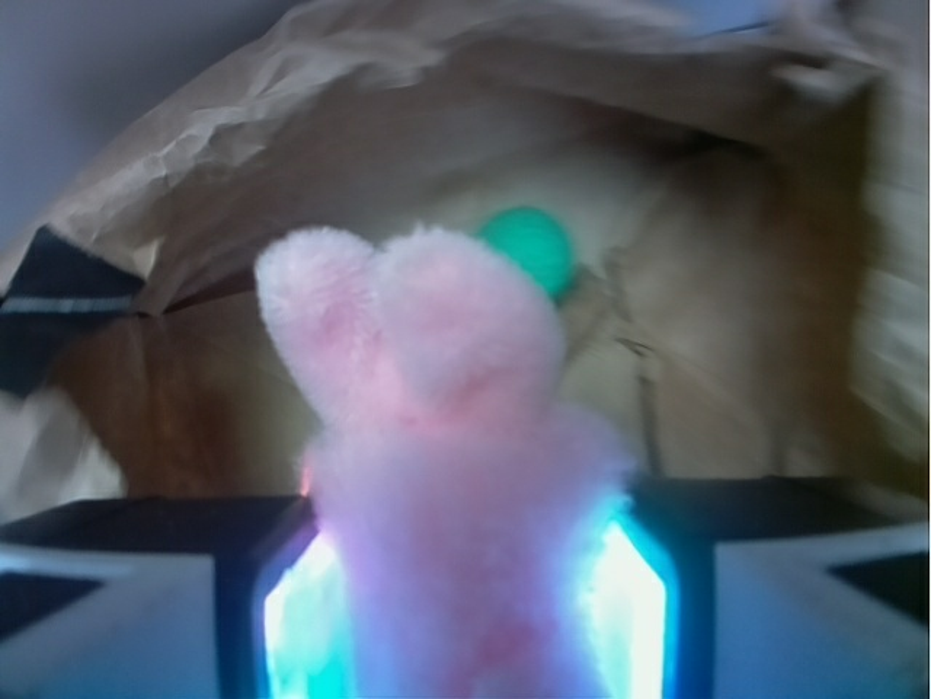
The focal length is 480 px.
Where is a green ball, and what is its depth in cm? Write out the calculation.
Pixel: (525, 233)
Edge pixels: (499, 213), (573, 274)
Size in pixels = √((573 − 499)² + (274 − 213)²) = 96 px
Actual size ≈ 3.5 cm
Distance = focal length × actual size ÷ size in pixels = 480 × 3.5 ÷ 96 = 17.5 cm
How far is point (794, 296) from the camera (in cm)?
18.6
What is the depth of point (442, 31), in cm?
10.0
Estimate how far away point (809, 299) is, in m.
0.183
